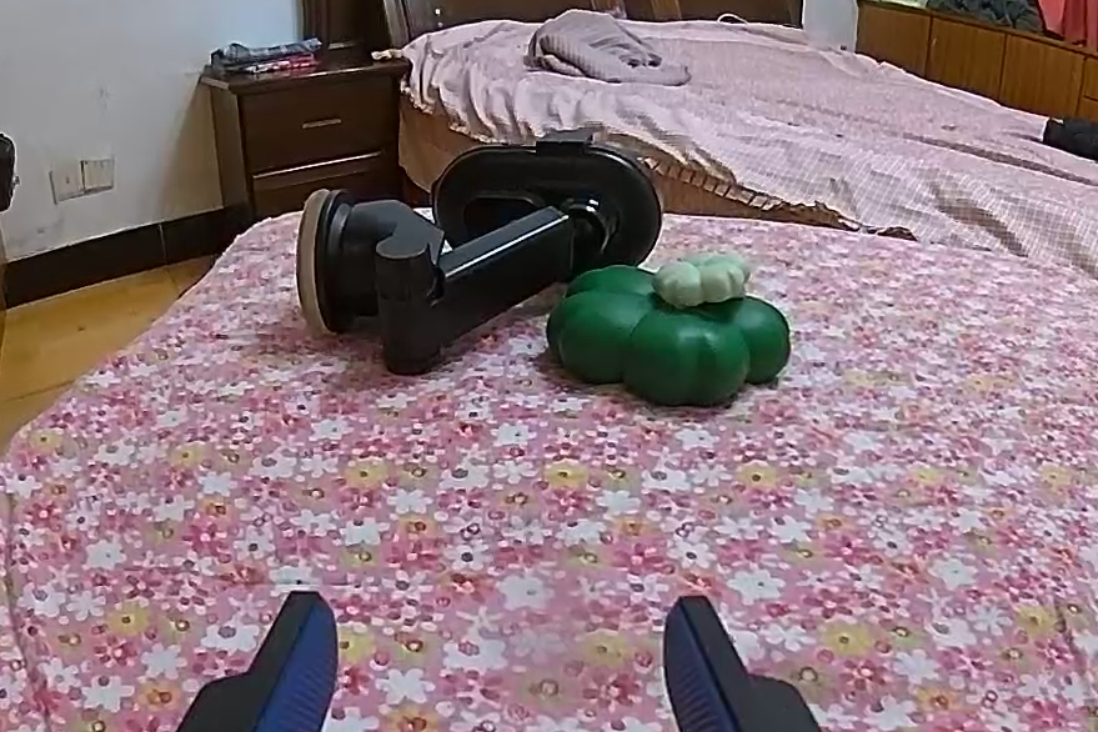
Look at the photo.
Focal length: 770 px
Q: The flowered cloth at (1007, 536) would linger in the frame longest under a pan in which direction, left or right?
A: right
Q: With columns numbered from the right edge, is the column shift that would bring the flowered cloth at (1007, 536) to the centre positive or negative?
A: positive
